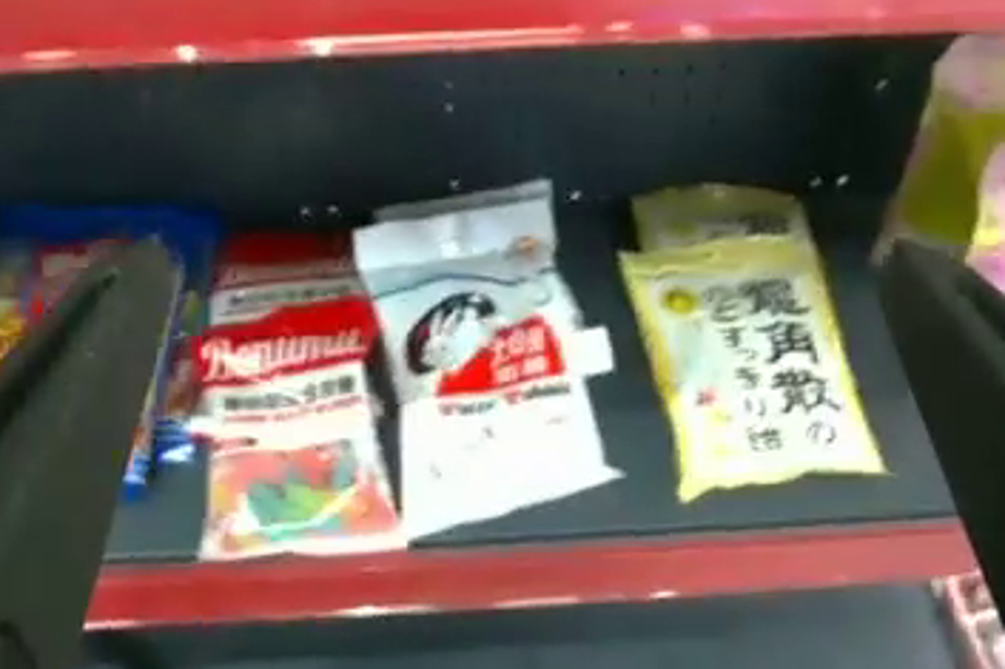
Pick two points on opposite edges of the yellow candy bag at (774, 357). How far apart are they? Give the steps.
Real size: about 12.9 cm
Endpoints: (658, 387), (837, 342)
Size in pixels = sqrt((837 - 658)^2 + (387 - 342)^2) = 185 px
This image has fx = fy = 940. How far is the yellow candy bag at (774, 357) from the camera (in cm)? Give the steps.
Depth = focal length * real size / size in pixels = 940 * 12.9 / 185 = 65.5 cm
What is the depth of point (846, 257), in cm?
71.0
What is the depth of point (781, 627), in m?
0.929
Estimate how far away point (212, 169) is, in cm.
71.7
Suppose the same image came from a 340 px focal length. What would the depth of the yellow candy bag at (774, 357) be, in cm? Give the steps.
Depth = focal length * real size / size in pixels = 340 * 12.9 / 185 = 23.7 cm
